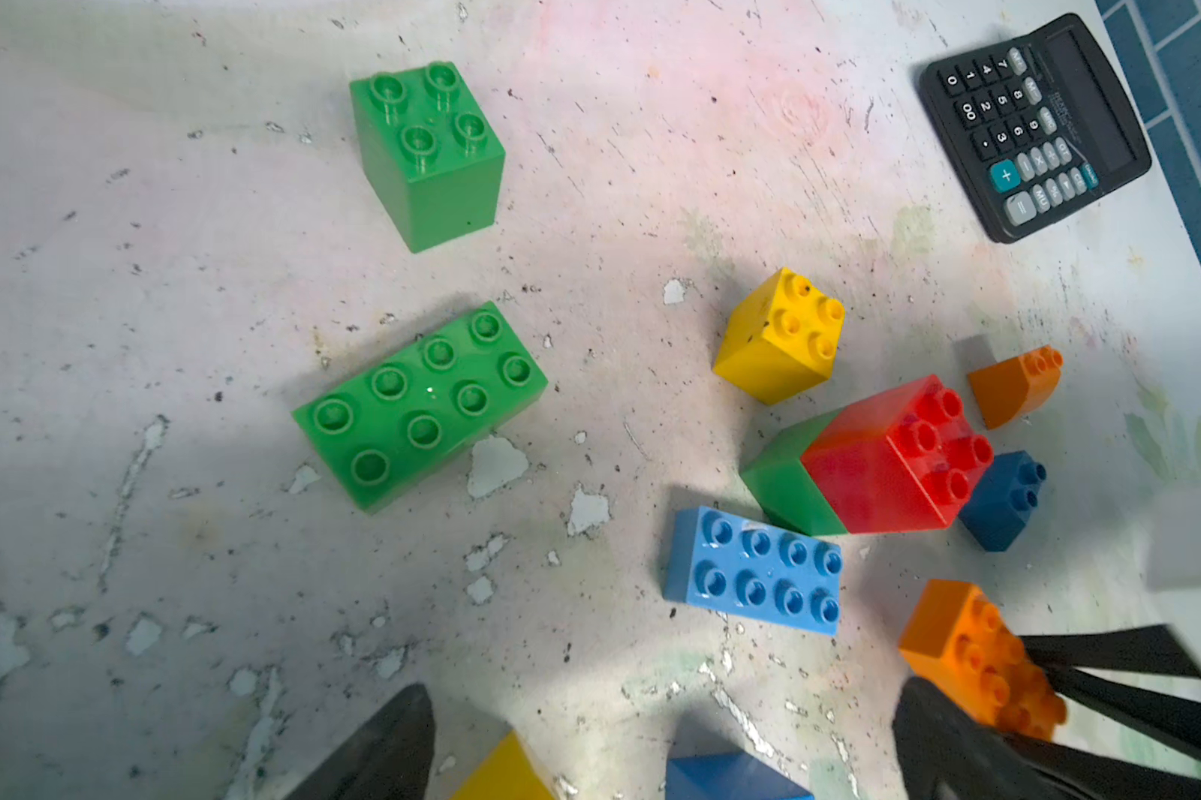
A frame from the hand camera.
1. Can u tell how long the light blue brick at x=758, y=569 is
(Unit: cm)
I make the light blue brick at x=758, y=569 about 6.6cm.
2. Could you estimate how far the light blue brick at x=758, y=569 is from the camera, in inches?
That's 7.0in.
